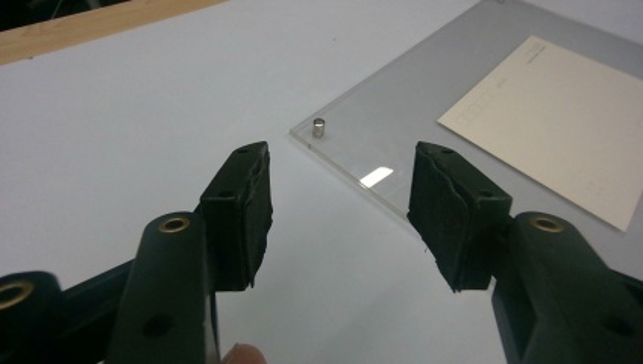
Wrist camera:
How far do you reckon the spot at pixel (495, 49) is from the short stud @ (319, 128)? Answer: around 21.0 cm
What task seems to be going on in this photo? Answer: An open black gripper is being held over a white surface near a clear sheet, perhaps to pick something up.
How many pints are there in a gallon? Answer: Eight pints
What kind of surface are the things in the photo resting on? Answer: They are resting on a plain white surface, with a strip of wood visible at the top left.
Find the distance between the short stud @ (319, 128) and the camera. Answer: around 22.9 cm
From the camera, how far is the spot at pixel (123, 202)? Answer: around 19.2 cm
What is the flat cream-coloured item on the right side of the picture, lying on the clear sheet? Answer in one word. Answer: Card
